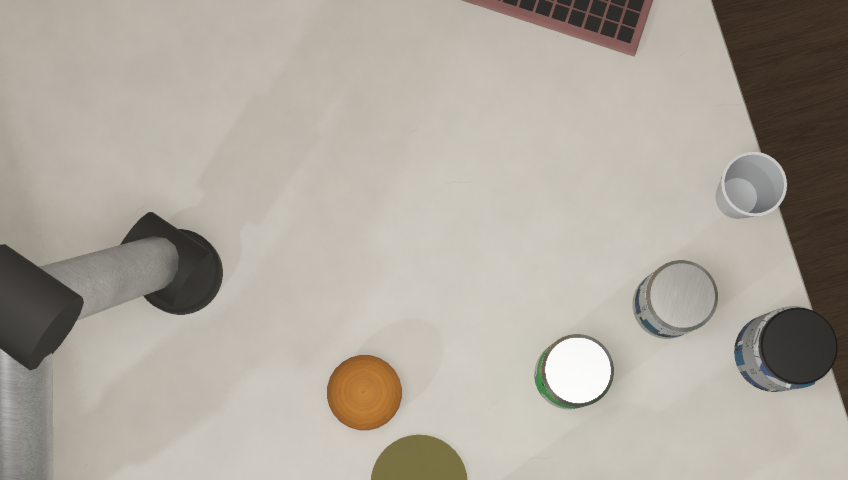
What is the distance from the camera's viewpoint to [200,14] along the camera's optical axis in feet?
5.602

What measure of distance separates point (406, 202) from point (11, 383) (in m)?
0.590

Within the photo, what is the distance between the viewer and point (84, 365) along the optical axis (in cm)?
165.5

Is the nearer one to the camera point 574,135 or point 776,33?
point 574,135

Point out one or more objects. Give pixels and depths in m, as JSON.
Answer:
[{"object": "can", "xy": [675, 299], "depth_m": 1.554}, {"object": "jar", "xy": [785, 349], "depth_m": 1.534}]

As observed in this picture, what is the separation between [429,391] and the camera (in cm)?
165.1

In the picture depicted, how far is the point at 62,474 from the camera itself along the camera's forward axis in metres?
1.639

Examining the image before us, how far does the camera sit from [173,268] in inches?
58.92

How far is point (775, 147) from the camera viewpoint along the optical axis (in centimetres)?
263.8

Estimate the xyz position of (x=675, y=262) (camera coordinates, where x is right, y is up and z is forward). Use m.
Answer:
(0.258, -0.023, 1.561)

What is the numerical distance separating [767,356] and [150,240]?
2.052ft

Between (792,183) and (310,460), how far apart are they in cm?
129.0

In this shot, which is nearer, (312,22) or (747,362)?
(747,362)

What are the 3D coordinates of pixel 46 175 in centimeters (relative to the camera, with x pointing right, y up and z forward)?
(-41.7, 7.1, 168.3)

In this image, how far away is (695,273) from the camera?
61.32 inches

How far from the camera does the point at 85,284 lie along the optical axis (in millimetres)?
1268

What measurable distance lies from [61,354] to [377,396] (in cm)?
35.7

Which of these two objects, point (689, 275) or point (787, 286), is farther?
point (787, 286)
